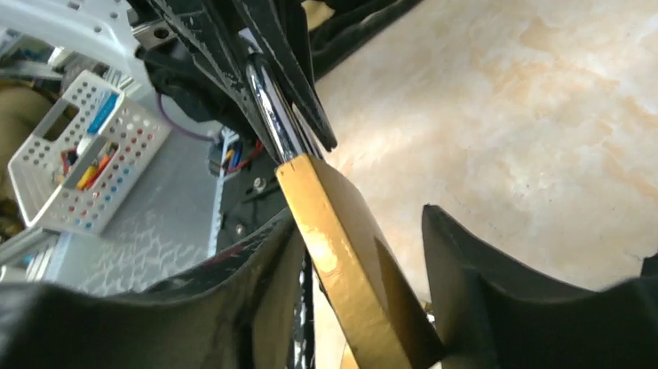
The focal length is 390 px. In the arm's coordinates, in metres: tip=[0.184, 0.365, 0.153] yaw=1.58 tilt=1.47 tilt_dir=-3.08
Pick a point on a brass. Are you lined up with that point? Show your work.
Brass: pixel (391, 333)
Going straight down, the gripper lands at: (366, 211)
Gap right in the picture ≈ 0.033 m
Gap up in the picture ≈ -0.053 m
Picture right, in the arm's axes = (cos(yaw), sin(yaw)) = (cos(1.58), sin(1.58)) = (-0.009, 1.000)
Picture up, in the arm's axes = (-sin(yaw), cos(yaw)) = (-1.000, -0.009)
Move = gap right · picture right + gap up · picture up = 0.033 · (-0.009, 1.000) + (-0.053) · (-1.000, -0.009) = (0.053, 0.033) m
New position = tip + move = (0.184, 0.365) + (0.053, 0.033) = (0.237, 0.398) m
Length of the move = √(0.053² + 0.033²) = 0.062 m
Lined up (within 0.02 m)? 0.062 ≥ 0.02, so no
